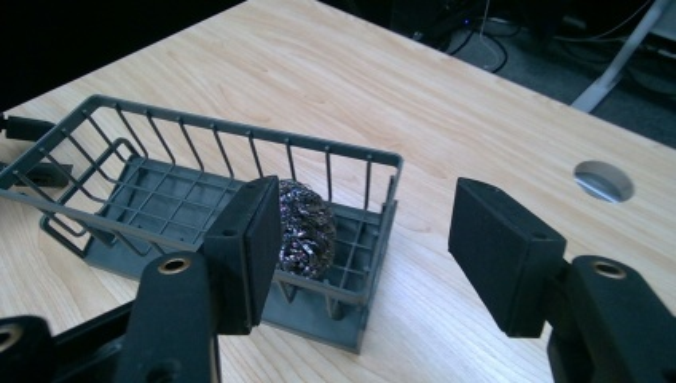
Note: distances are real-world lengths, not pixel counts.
distance the spot at (190, 197) to the spot at (361, 323):
0.164 m
steel wool scrubber in view:
1
